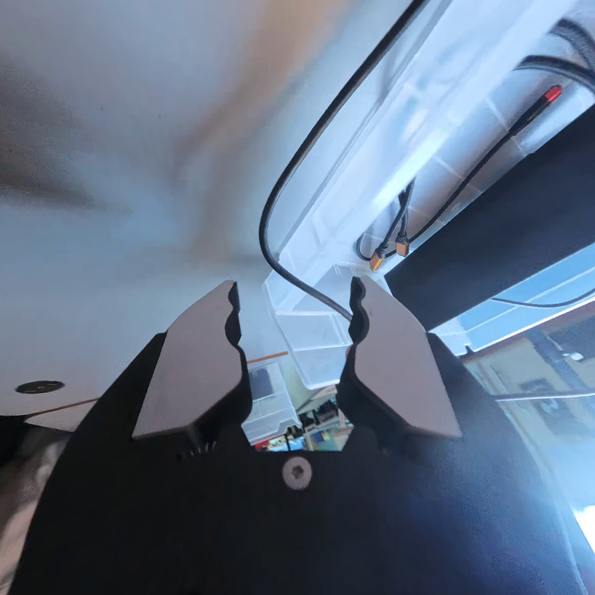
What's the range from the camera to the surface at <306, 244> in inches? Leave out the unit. 5.7
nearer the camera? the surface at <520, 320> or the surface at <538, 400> surface at <520, 320>
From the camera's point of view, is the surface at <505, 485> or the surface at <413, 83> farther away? surface at <413, 83>
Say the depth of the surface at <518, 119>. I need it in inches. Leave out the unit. 6.3
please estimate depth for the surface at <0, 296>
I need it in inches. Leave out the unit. 5.9
